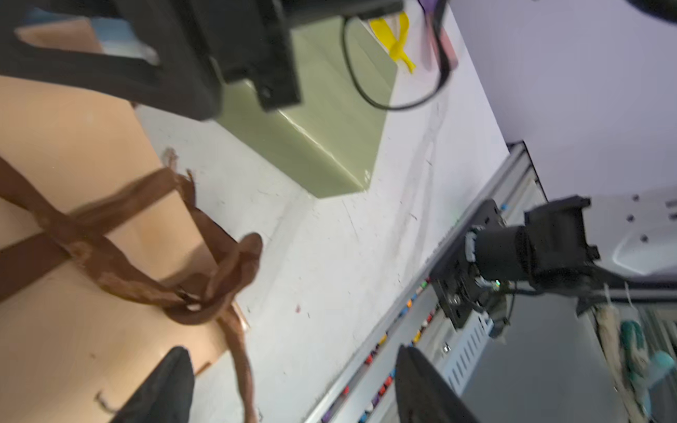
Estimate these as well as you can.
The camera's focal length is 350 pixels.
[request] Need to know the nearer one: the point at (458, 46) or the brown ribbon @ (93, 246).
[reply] brown ribbon @ (93, 246)
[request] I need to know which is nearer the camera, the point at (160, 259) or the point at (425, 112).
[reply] point at (160, 259)
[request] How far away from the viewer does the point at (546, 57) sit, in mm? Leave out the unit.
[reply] 604
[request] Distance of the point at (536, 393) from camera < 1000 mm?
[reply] Yes.
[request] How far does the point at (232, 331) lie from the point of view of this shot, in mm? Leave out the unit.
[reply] 170
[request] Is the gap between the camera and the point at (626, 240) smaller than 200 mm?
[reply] No.
